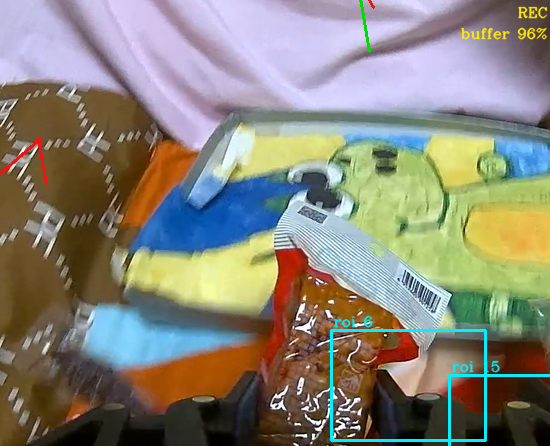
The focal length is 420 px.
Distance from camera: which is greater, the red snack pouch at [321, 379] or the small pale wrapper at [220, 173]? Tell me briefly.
That would be the small pale wrapper.
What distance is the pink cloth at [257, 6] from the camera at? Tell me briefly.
The camera is 408 mm from the pink cloth at [257, 6].
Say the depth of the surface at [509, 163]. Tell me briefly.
Roughly 364 mm.
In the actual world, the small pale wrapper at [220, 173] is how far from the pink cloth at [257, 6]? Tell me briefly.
Roughly 195 mm.
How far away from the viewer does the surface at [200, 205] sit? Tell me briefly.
Around 341 mm.
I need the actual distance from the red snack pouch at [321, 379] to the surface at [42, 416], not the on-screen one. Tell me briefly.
Best guess: 194 mm.
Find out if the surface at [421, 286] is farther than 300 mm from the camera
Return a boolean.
False
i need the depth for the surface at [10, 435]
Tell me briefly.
Estimated at 186 mm.
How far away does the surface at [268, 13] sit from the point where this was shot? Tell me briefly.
It's 410 mm away.
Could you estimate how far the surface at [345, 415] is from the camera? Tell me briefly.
The camera is 117 mm from the surface at [345, 415].
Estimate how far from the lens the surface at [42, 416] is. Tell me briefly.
Roughly 208 mm from the viewpoint.
